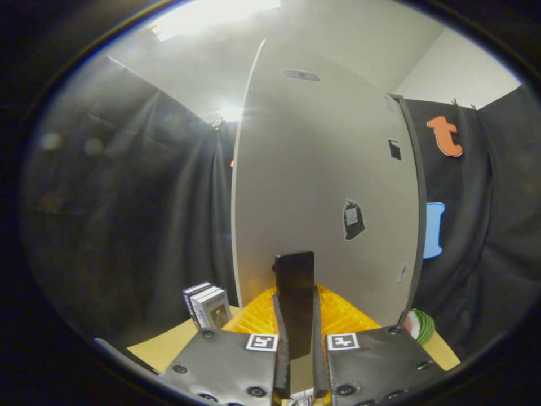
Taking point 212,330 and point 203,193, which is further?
point 203,193

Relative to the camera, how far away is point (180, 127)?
725mm

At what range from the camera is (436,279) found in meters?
0.54

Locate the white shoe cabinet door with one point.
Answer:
[320, 186]

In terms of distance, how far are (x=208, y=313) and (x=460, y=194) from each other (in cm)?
122.5

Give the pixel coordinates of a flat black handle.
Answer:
[294, 273]

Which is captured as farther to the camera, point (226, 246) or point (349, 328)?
point (226, 246)

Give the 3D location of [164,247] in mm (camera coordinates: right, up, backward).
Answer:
(-468, -210, -686)

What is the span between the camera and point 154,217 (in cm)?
65.8

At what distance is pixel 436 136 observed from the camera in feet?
1.86

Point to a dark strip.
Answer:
[417, 197]

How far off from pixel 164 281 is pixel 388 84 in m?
3.08

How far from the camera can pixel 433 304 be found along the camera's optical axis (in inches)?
20.37

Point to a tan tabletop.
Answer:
[163, 347]

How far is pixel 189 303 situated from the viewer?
0.55 m

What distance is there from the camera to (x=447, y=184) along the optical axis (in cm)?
54.7

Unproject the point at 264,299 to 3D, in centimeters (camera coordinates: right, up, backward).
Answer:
(-0.7, -7.6, -11.2)

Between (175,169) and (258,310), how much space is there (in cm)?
82.1

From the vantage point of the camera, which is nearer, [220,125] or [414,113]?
[414,113]

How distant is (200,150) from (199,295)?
76.4 cm

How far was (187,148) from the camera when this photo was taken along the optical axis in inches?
31.41
